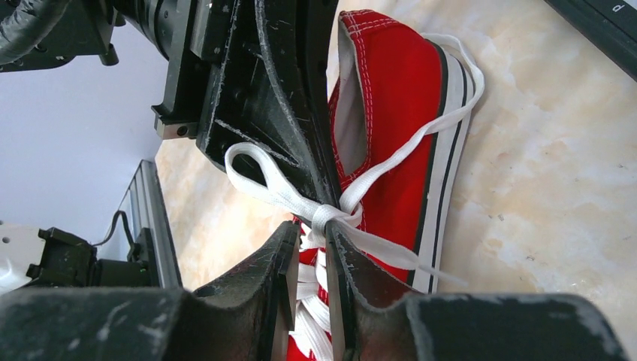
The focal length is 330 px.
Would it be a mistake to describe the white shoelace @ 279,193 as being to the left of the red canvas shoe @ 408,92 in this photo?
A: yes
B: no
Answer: B
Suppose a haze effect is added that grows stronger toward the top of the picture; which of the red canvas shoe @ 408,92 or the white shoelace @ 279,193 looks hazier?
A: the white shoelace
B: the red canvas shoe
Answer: B
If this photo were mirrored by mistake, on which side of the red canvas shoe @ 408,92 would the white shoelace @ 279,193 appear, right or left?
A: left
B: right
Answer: B
